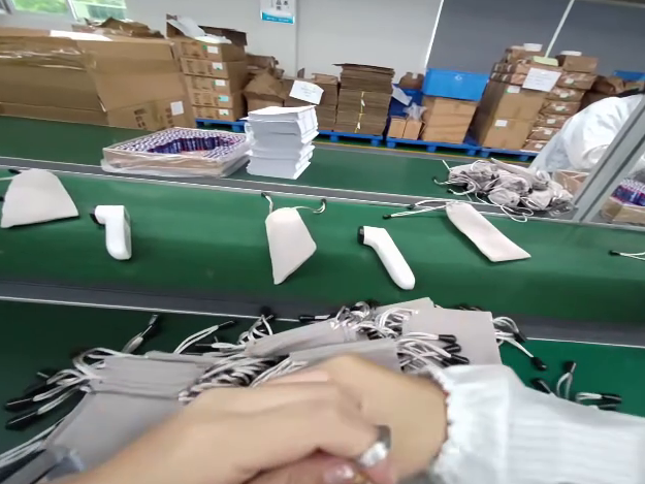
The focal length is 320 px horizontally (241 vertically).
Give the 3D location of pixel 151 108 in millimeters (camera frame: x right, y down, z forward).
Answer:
(-596, -624, 1143)

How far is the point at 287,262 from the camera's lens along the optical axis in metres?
0.430

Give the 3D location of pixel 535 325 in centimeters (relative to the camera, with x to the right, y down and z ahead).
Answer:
(25.6, 13.3, 37.6)

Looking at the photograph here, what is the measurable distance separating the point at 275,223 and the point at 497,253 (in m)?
0.350

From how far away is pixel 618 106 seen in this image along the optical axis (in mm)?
736

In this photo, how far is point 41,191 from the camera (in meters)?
0.584

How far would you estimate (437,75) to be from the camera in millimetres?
2434

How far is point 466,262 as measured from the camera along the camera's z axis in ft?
1.562

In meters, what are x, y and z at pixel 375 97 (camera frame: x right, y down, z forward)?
(0.483, -1.767, 2.710)

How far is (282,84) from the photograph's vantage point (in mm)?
2910

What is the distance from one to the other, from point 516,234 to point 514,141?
3.036m

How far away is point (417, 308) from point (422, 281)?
0.359ft

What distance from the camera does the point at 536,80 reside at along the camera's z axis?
89.81 inches

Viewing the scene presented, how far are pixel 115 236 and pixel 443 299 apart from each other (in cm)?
44.4

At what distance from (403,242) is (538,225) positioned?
0.327m

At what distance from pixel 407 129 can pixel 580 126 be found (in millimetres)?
2470

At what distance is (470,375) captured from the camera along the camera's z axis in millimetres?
199

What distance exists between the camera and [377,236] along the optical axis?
48.2 cm
